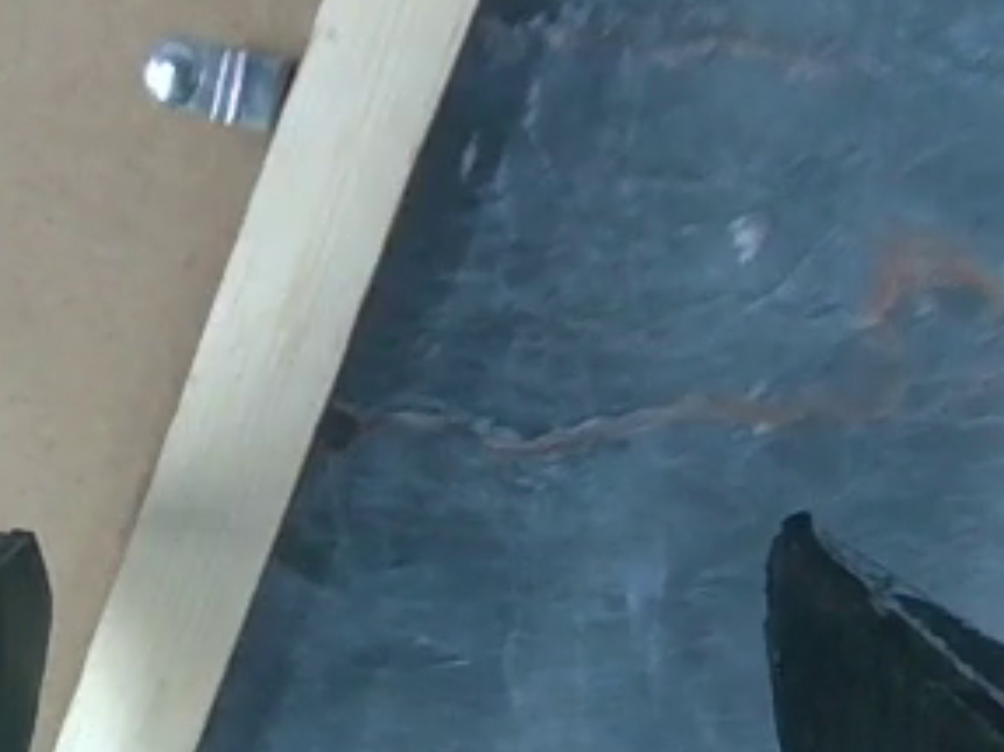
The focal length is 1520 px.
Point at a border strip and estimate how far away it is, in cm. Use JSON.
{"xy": [341, 215], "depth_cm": 15.8}
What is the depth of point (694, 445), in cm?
17.7
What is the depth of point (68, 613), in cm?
17.7
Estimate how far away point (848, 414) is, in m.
0.176
